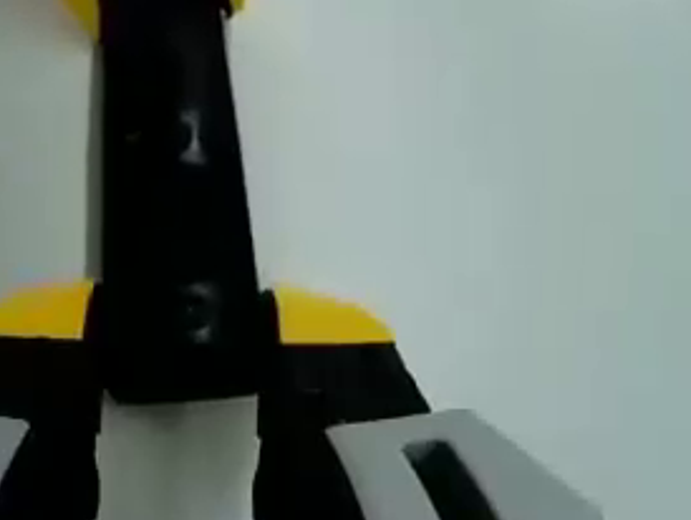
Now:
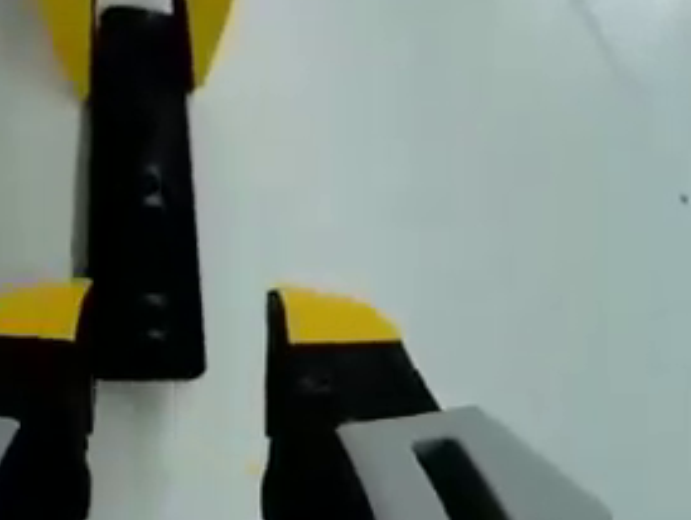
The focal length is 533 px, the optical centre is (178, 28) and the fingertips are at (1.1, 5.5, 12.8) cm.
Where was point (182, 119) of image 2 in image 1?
[220, 53]
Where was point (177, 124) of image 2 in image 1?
[214, 60]
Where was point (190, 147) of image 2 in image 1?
[231, 86]
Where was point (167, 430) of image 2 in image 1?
[194, 426]
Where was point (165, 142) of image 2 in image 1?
[200, 84]
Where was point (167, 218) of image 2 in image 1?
[208, 173]
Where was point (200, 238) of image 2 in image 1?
[249, 194]
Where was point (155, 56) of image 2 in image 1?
out of view
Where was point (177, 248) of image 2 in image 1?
[222, 211]
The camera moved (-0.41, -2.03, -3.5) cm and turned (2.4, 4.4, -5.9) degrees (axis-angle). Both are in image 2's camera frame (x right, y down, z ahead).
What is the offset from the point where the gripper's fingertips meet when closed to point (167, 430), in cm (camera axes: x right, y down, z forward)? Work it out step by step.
Match in image 1: (194, 426)
Lens distortion: too large to triangulate
Estimated depth: about 13.5 cm
Right of the camera: about -0.3 cm
Down from the camera: about 12.8 cm
From the fingertips = (right, down, depth) - fingertips = (-0.3, 12.8, 13.5) - (1.1, 5.5, 12.8) = (-1.4, 7.3, 0.7) cm
Would closing now pinch that exact spot? no
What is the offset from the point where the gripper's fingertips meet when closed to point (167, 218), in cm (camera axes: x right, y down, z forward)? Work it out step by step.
Match in image 1: (208, 173)
Lens distortion: too large to triangulate
Estimated depth: about 17.3 cm
Right of the camera: about -0.4 cm
Down from the camera: about 6.5 cm
From the fingertips = (right, down, depth) - fingertips = (-0.4, 6.5, 17.3) - (1.1, 5.5, 12.8) = (-1.5, 1.0, 4.5) cm
Would closing now pinch that exact spot? no
